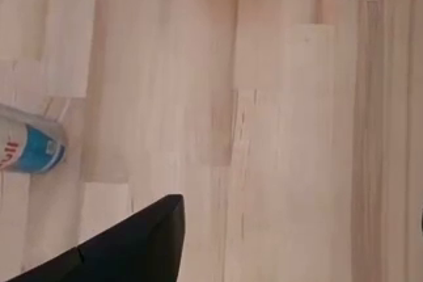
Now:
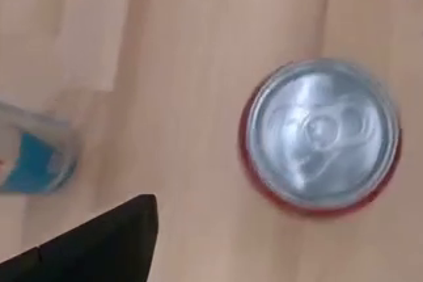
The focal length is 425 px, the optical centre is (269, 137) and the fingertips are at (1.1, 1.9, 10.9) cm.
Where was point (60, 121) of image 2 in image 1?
[51, 119]
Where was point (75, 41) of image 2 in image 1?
[55, 62]
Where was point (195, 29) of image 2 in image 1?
[143, 53]
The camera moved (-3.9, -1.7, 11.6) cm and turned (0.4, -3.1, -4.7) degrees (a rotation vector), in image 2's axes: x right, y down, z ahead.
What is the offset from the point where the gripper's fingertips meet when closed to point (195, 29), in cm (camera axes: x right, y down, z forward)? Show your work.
Same point in image 1: (143, 53)
Lens distortion: small
Without the rotation = (143, 53) rotated by (-0.4, 3.1, 4.7) degrees = (175, 48)
Shift in x = 175 − 195 = -20 px
Pixels from centre = 175 − 269 = -94 px
Depth = (focal length × move right − pixels from centre × move ahead) / shift = (425 × (-3.9) − (-94) × 11.6) / (-20) = (-1657.5 − (-1090.4)) / (-20) = -567.1 / (-20) = 28.4 cm
Right of the camera = (x − centre x) × depth / focal length = (195 − 269) × 28.4 / 425 = -4.9 cm
Down from the camera = (y − centre y) × depth / focal length = (29 − 137) × 28.4 / 425 = -7.2 cm
Offset = (right, down, depth) − fingertips = (-4.9, -7.2, 28.4) − (1.1, 1.9, 10.9) = (-6.0, -9.1, 17.5) cm
Would the fingertips close on that exact spot? no
